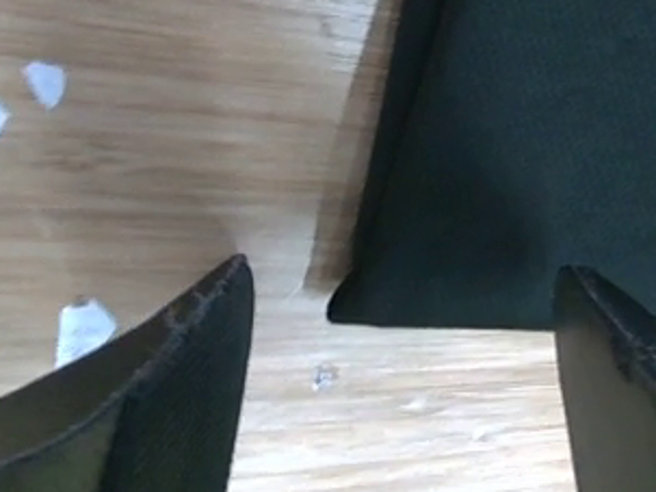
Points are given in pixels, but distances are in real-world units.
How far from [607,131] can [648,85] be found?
1.1 centimetres

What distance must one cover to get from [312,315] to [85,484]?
0.291ft

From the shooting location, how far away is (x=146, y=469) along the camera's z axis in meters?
0.09

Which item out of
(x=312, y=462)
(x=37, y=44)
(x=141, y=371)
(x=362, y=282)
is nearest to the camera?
(x=141, y=371)

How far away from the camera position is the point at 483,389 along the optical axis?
188mm

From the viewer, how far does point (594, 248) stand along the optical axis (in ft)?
0.53

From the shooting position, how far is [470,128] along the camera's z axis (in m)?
0.15

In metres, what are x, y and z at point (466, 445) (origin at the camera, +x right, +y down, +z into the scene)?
(0.032, 0.045, 0.194)

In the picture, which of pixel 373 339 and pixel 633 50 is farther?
pixel 373 339

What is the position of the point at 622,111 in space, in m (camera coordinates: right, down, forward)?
(0.054, -0.024, 0.149)

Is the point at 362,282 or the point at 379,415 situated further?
the point at 379,415

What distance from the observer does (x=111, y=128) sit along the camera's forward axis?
136 millimetres

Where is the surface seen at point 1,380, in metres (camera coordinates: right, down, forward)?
(-0.054, 0.022, 0.149)

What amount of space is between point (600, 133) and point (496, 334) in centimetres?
5.3

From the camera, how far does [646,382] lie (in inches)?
3.57

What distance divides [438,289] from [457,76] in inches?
1.62

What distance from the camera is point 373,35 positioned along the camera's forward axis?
0.473 ft

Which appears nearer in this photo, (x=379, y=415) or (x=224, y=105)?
(x=224, y=105)

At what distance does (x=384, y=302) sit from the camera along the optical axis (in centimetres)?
15.8

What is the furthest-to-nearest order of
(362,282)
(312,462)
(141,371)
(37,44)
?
(312,462)
(362,282)
(37,44)
(141,371)

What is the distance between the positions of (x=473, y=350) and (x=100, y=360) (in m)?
0.10

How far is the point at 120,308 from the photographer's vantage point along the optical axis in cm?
15.1

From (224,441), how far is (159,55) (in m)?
0.06
